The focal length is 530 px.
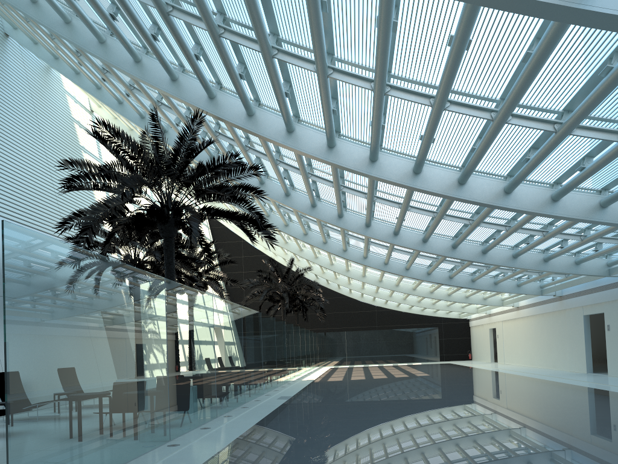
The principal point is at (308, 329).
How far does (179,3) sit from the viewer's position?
8.87 meters

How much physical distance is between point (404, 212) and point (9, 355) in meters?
11.5

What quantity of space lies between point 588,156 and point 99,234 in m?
15.2

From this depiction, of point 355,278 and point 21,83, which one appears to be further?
point 355,278

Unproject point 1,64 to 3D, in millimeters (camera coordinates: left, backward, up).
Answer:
(10459, -17897, 9027)

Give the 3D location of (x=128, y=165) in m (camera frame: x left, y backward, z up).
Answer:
(3.64, -10.62, 3.31)

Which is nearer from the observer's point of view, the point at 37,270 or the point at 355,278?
the point at 37,270

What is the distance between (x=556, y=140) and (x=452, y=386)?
10378 millimetres

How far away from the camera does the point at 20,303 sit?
15.9 feet

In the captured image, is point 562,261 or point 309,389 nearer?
point 562,261

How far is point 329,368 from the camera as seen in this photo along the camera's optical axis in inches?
1507

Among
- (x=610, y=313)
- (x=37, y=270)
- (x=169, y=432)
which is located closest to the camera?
(x=37, y=270)

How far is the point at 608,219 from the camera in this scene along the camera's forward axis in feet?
35.1

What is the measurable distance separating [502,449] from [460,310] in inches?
1136

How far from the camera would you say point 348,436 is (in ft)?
27.9

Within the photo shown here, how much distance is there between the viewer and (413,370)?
1186 inches

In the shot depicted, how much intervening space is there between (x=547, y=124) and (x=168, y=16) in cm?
633

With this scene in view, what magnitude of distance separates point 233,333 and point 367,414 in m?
4.09

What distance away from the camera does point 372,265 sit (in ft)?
76.2

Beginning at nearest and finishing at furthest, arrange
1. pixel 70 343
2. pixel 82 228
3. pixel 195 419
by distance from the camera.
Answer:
pixel 70 343, pixel 195 419, pixel 82 228

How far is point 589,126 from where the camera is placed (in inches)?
310

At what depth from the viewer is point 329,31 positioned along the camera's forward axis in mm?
7718

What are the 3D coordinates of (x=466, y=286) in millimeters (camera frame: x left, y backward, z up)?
(-6846, -22825, 1905)
